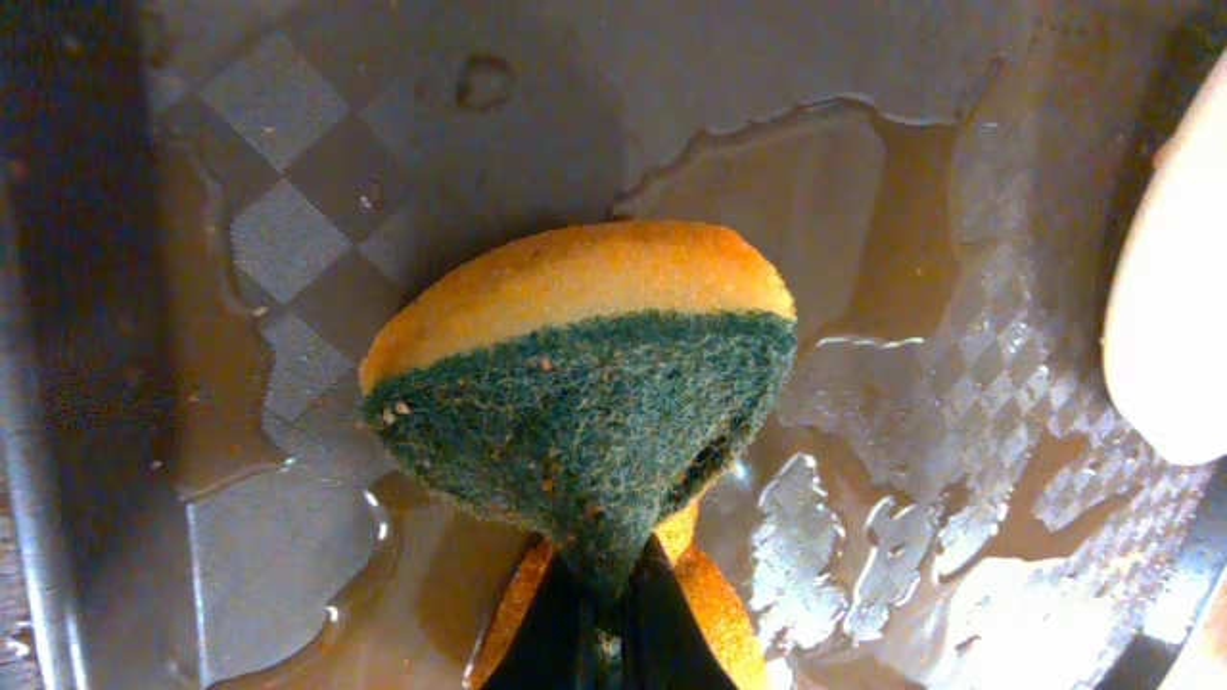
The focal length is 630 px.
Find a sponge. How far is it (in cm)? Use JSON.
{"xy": [572, 374], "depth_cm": 7.4}
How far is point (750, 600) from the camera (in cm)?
15.5
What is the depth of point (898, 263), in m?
0.141
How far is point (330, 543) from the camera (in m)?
0.101
